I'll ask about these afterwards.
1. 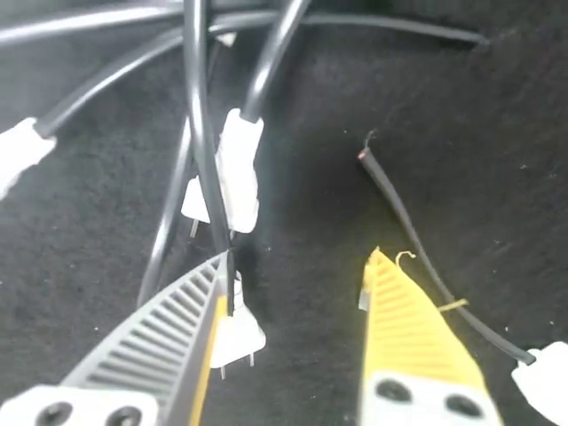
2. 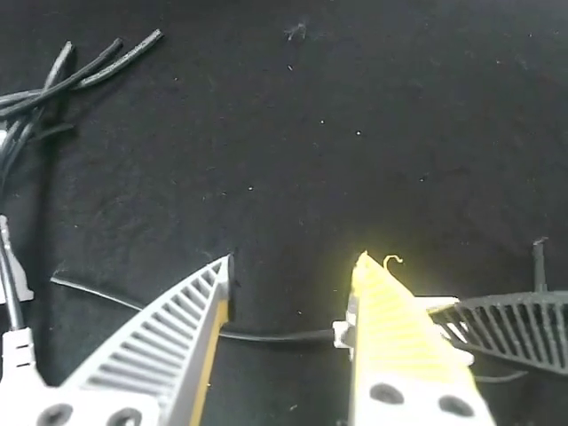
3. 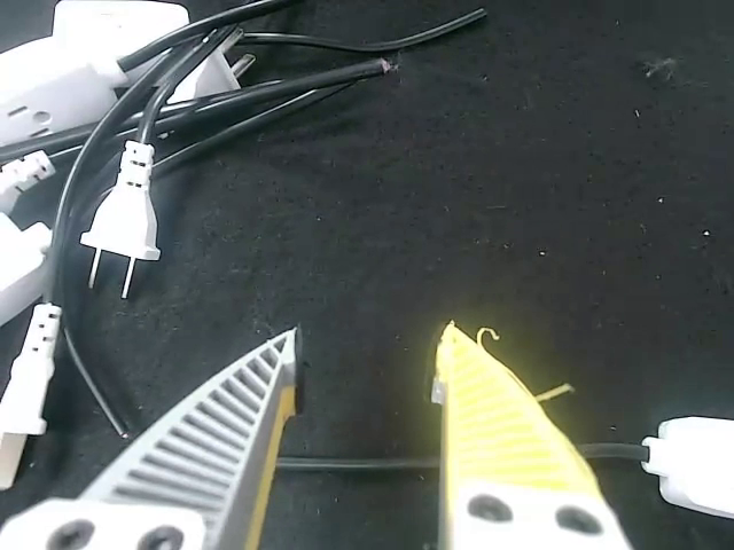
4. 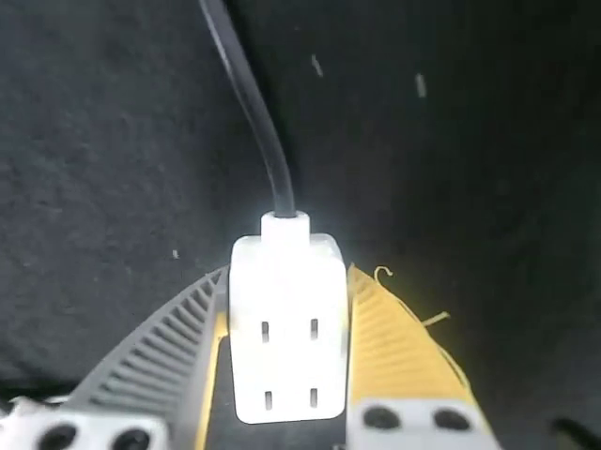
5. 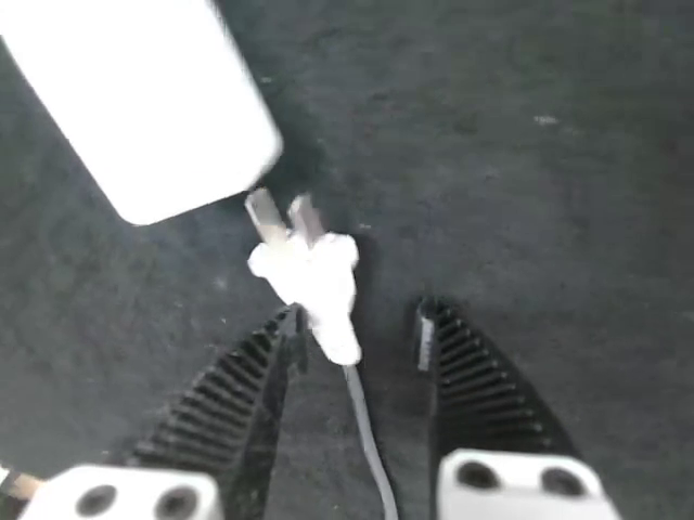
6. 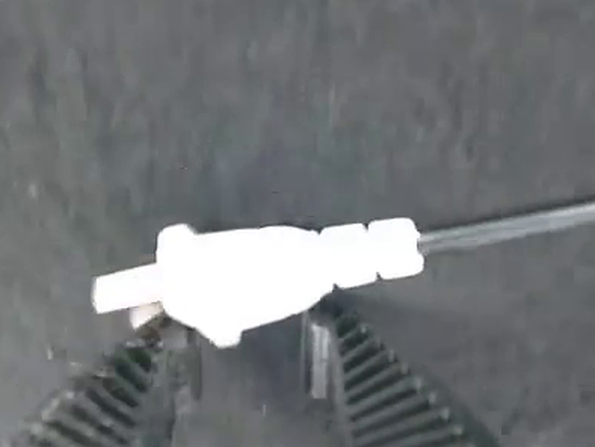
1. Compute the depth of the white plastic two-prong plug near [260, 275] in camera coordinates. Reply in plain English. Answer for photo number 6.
Around 11.0 centimetres.
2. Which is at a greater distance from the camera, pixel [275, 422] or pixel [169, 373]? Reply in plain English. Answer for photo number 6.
Looks like pixel [275, 422].
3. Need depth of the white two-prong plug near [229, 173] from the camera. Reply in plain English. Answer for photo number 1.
About 11.7 centimetres from the camera.
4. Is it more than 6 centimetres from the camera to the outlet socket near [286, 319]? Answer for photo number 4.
yes
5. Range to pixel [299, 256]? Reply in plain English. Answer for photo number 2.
20.8 centimetres.
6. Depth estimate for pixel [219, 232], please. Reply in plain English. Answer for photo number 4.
Looks like 11.5 centimetres.
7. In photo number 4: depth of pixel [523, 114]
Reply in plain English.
Its depth is about 9.9 centimetres.
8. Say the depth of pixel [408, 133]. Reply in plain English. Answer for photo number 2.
The camera is 25.0 centimetres from pixel [408, 133].
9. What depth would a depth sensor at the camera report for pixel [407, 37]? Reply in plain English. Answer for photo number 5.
Roughly 8.7 centimetres.
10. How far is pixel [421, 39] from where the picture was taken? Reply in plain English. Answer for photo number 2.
Pixel [421, 39] sits about 29.1 centimetres away.
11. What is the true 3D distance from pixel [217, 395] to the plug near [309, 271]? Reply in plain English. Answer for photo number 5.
That's roughly 3.2 centimetres.
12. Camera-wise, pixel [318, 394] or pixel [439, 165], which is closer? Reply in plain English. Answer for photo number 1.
Pixel [439, 165] is nearer.
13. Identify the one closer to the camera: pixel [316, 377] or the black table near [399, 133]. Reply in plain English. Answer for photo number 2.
Pixel [316, 377], it seems.
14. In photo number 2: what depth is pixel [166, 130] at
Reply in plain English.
Close to 23.8 centimetres.
